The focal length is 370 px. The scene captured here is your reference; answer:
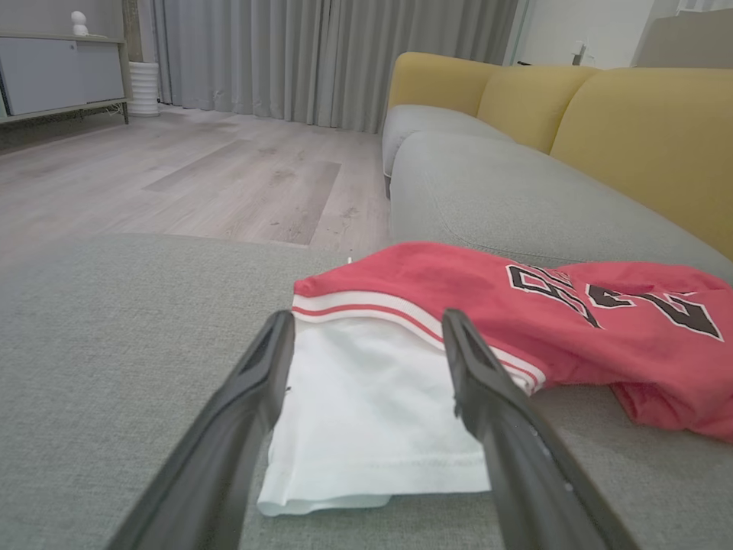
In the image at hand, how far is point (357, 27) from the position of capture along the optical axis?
123.35 inches

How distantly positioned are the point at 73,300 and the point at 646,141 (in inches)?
48.92

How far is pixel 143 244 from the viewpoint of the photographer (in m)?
0.36

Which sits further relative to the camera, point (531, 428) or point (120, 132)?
point (120, 132)

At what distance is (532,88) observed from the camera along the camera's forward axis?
173.2 cm

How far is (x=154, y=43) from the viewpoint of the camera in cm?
316.5

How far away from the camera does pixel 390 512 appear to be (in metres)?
0.15

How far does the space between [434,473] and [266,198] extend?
1540 mm

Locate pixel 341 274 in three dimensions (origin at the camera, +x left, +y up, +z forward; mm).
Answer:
(16, 0, 234)

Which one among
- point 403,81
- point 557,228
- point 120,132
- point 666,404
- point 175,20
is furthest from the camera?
point 175,20

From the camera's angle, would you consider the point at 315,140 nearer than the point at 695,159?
No

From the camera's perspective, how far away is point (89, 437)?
6.43 inches

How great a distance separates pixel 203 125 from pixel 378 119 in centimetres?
150.5

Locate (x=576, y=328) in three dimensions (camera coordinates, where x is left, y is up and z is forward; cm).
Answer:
(-11.3, -2.9, 20.0)

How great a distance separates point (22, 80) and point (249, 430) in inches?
92.65

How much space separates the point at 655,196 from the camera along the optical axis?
35.78 inches

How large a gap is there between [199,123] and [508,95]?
2.14 meters

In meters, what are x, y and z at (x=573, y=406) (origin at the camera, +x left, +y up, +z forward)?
(-0.119, -0.076, 0.211)

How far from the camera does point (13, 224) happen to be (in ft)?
3.56

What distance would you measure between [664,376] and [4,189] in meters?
1.88

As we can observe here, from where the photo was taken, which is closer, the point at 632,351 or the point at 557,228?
the point at 632,351

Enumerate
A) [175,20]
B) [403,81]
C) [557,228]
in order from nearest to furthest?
[557,228] → [403,81] → [175,20]

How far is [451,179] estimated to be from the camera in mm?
805
